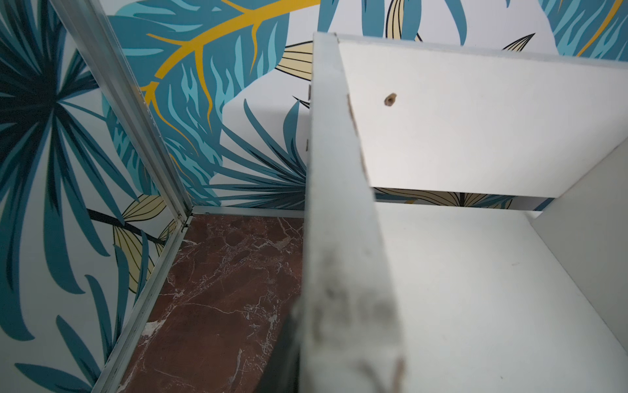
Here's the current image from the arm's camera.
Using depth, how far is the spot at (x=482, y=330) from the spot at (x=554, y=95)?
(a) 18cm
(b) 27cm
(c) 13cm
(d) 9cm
c

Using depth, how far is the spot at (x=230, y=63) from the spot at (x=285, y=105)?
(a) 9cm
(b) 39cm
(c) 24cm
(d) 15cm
a

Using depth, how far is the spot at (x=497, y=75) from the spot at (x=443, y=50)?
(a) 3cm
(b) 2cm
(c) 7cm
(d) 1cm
a

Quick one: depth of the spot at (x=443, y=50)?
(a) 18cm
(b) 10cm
b

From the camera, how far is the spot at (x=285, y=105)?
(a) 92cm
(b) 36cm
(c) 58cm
b

